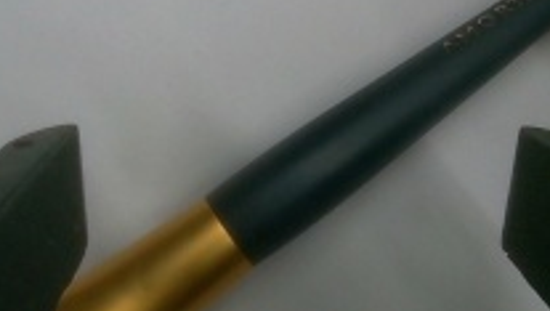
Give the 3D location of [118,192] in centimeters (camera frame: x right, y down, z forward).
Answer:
(-3.4, 0.8, 12.2)

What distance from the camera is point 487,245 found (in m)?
0.126

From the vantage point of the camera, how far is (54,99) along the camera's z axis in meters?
0.122

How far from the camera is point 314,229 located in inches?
4.88

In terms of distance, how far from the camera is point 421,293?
0.408ft

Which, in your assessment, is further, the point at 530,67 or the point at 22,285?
the point at 530,67

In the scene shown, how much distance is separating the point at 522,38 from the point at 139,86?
0.080 m

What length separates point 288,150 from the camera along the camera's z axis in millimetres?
112

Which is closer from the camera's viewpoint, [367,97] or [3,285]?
[3,285]

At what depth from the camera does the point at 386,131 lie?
0.113m

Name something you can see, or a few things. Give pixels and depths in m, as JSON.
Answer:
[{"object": "handle", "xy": [397, 110], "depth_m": 0.114}]

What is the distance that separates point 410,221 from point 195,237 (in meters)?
0.047

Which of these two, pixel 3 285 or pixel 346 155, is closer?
pixel 3 285

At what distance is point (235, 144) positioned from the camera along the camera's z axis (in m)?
0.124

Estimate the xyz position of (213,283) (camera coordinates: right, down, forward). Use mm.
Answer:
(-12, 24, 108)

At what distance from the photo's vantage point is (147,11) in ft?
0.407

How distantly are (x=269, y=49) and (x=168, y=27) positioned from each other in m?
0.023
